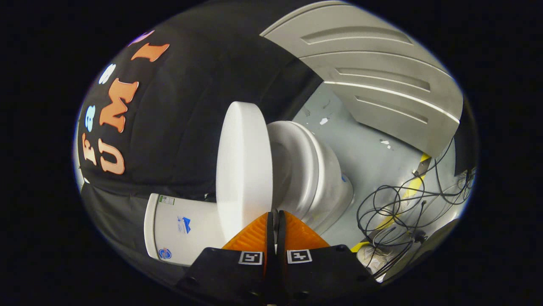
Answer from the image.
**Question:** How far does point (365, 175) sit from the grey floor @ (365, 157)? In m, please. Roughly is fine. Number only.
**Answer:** 0.09

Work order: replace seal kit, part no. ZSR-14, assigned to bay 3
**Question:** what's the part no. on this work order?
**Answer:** ZSR-14

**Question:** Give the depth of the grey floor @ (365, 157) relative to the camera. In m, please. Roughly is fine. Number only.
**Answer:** 0.50

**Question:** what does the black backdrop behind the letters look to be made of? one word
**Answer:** Fabric

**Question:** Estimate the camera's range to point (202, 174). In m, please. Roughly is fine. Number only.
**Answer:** 1.05

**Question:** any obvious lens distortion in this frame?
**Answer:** Yes, strong fisheye distortion

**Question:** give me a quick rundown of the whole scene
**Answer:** A gripper with orange fingers and square black-and-white markers is in front of a white toilet-like fixture. Behind it is a black backdrop with colored letters on the left, and a pale panelled surface at the upper right. Tangled black cables lie at the right side.

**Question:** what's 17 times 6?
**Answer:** 102

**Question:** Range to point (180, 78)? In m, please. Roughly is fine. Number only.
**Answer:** 0.53

